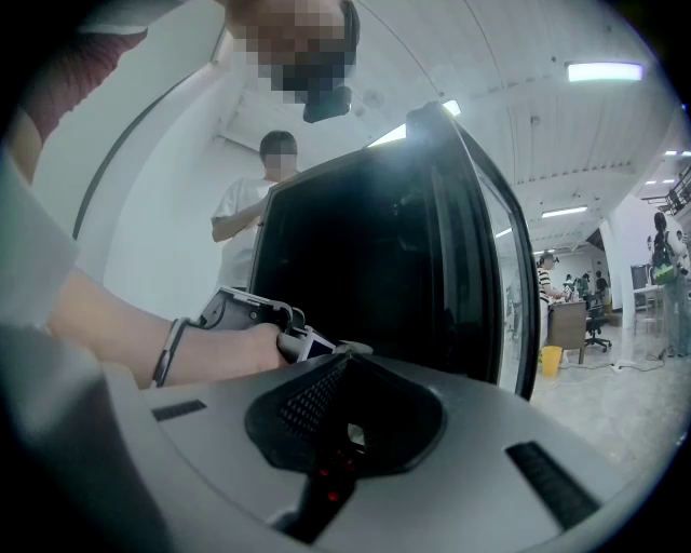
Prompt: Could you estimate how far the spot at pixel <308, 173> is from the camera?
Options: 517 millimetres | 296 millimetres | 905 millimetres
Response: 296 millimetres

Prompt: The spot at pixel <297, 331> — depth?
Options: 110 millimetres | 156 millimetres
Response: 156 millimetres

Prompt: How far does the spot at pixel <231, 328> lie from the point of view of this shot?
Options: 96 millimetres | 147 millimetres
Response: 147 millimetres

